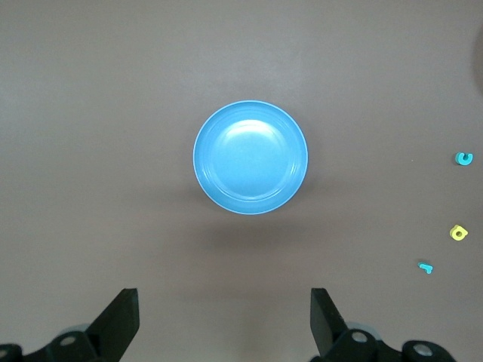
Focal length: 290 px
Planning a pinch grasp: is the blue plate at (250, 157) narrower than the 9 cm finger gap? No
